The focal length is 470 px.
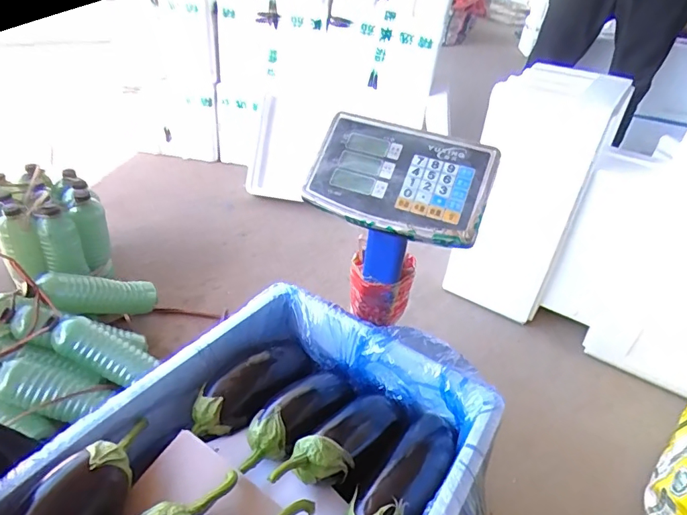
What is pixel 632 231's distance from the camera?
0.979 m

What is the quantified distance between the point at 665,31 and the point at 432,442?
1439 mm

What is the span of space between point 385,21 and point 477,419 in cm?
129.7

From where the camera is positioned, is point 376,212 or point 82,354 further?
point 82,354

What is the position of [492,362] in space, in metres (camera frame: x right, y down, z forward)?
(0.322, 0.228, 1.020)

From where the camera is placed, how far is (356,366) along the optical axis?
0.633 meters

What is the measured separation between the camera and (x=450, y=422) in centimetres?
60.1

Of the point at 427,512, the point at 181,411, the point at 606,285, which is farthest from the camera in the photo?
the point at 606,285

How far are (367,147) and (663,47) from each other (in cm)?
128.1

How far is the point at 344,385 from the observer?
2.083 ft

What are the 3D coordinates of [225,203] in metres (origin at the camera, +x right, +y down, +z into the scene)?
(-0.372, -0.171, 1.486)

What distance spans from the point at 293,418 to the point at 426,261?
0.842m

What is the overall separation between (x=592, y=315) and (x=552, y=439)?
0.323m

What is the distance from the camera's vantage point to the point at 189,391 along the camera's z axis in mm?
575

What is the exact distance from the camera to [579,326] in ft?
3.701

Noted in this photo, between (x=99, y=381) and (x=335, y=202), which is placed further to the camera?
(x=99, y=381)

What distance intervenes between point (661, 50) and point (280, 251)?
128.1 centimetres

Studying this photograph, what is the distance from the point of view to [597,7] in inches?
55.68

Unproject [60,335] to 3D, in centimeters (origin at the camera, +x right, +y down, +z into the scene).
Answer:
(-47.3, 13.0, 78.5)

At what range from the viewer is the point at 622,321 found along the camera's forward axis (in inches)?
41.11

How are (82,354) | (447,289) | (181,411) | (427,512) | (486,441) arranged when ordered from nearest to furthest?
(427,512) < (486,441) < (181,411) < (82,354) < (447,289)

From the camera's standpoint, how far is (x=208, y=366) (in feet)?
1.947

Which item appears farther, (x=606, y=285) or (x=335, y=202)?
(x=606, y=285)
